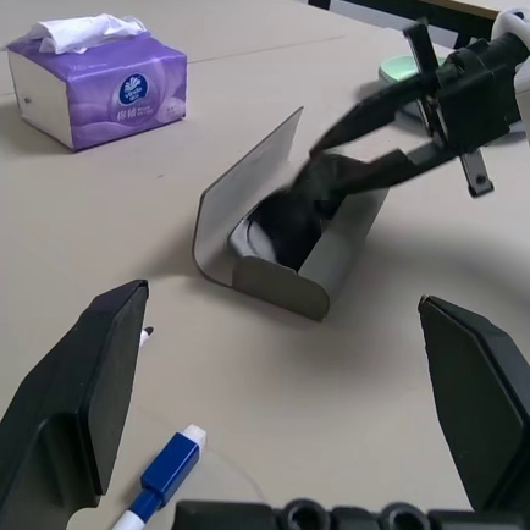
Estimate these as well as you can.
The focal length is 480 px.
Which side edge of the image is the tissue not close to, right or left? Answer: right
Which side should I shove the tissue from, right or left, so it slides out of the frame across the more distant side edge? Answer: left
